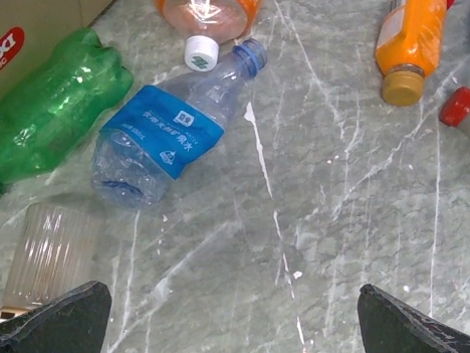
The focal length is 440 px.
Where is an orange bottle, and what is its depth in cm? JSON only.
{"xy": [412, 28], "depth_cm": 43.7}
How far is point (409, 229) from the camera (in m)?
0.44
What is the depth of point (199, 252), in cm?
37.9
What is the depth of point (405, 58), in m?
0.44
